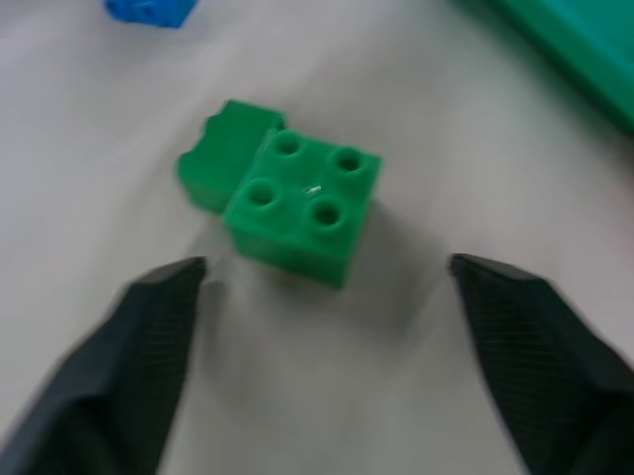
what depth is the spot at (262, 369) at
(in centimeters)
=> about 9.9cm
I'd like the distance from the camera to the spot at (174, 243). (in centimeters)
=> about 11.8cm
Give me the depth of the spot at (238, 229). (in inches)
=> about 3.7in
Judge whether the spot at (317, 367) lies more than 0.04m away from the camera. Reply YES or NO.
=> YES
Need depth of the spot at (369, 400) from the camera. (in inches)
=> about 3.7in
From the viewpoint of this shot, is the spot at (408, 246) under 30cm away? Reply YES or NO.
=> YES
